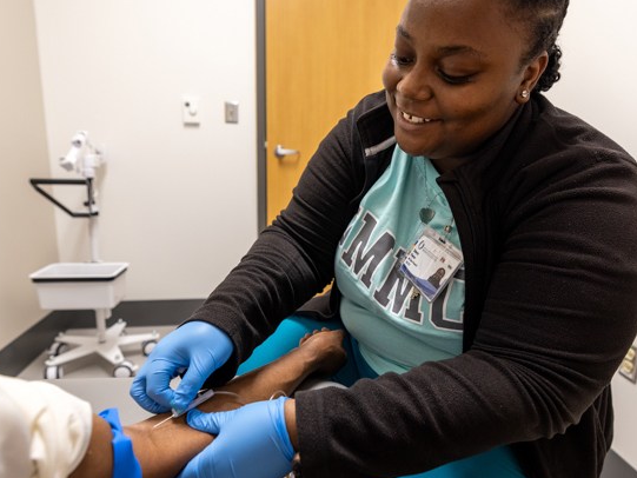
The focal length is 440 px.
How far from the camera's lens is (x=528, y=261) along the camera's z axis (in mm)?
673

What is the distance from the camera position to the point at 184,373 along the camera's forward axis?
2.74 ft

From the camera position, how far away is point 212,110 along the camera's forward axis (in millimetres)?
2305

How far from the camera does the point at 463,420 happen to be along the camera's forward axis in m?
0.60

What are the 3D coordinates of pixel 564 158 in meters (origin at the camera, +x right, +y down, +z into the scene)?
(0.36, -0.12, 0.70)

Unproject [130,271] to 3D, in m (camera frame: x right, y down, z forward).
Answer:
(-1.06, 0.18, 2.39)

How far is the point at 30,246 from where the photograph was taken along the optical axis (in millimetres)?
2057

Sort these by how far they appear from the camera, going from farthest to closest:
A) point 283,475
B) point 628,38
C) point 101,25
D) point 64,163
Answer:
point 101,25
point 64,163
point 628,38
point 283,475

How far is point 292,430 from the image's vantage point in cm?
62

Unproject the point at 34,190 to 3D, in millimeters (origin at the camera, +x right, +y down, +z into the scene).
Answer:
(-1426, -245, 2111)

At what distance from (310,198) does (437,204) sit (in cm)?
29

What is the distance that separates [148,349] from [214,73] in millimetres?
1439

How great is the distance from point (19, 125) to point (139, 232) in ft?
2.48

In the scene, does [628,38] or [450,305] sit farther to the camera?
[628,38]

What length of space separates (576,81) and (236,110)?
59.9 inches

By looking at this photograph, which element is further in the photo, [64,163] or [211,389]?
[64,163]

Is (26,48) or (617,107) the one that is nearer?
(617,107)

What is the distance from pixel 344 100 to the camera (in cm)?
250

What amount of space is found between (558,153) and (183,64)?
2.01m

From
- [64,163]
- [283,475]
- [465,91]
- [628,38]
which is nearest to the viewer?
[283,475]

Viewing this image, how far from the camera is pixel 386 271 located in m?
0.86

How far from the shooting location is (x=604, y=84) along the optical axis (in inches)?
55.5

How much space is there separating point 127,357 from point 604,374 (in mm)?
2036
